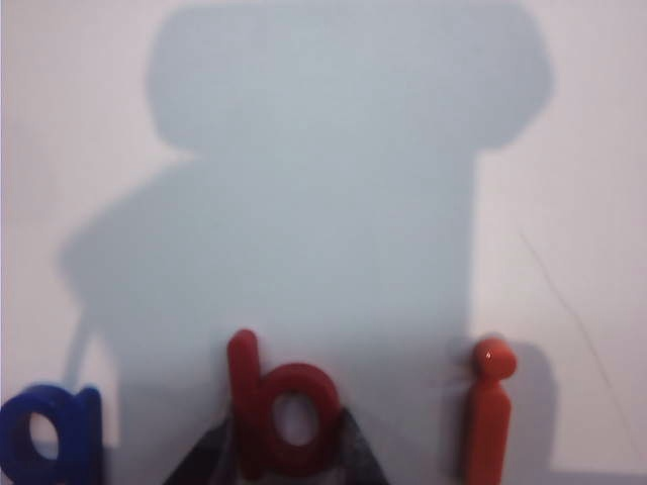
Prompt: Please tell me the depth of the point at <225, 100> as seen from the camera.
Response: 9.1 centimeters.

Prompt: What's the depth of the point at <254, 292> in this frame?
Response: 9.6 centimeters.

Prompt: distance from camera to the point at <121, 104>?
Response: 9.3 centimeters.

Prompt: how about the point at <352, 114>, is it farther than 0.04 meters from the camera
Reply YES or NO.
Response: YES.

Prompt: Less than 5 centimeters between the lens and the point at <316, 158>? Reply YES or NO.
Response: NO.

